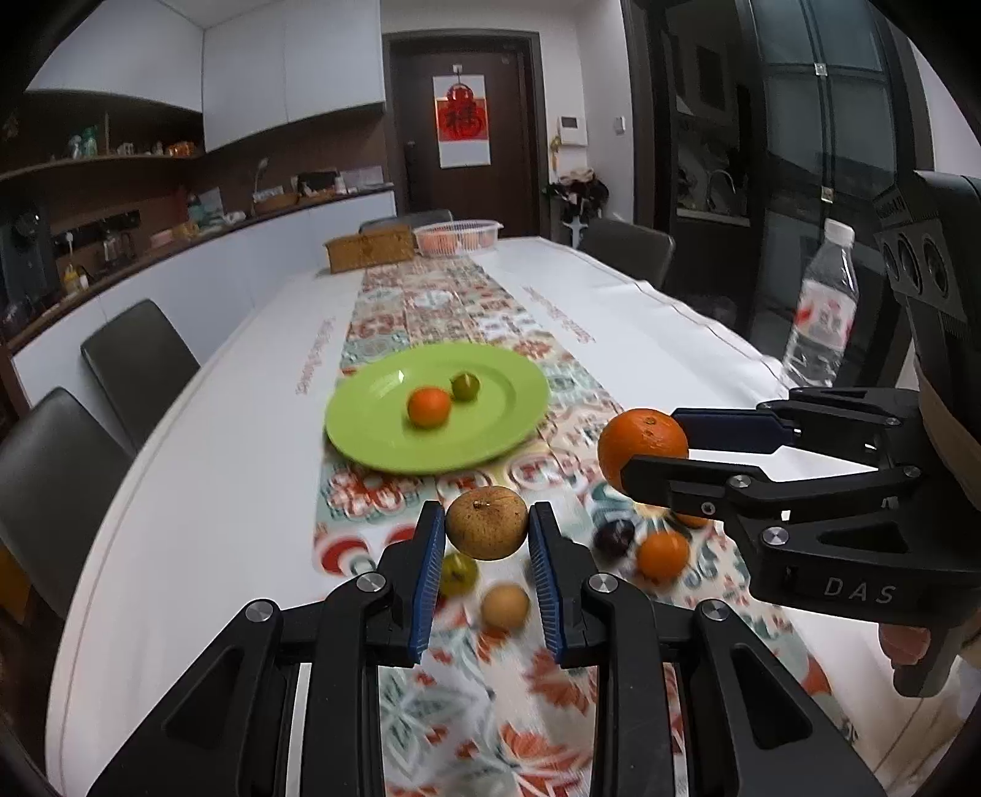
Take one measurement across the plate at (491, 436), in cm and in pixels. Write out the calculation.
Physical size ≈ 21.2 cm
Edge pixels: (324, 418), (549, 399)
Size in the image = √((549 - 324)² + (418 - 399)²) = 226 px
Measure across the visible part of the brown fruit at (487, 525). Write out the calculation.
Physical size ≈ 2.4 cm
Edge pixels: (487, 486), (487, 560)
Size in the image = 560 - 486 = 74 px
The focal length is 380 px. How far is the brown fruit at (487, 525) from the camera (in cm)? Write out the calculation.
Distance from the camera = focal length · physical size / size in the image = 380 · 2.4 / 74 = 12.3 cm
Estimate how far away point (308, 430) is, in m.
0.360
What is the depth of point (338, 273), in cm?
98.4
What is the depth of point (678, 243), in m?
1.836
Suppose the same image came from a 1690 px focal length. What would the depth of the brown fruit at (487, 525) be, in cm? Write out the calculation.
Distance from the camera = focal length · physical size / size in the image = 1690 · 2.4 / 74 = 54.8 cm
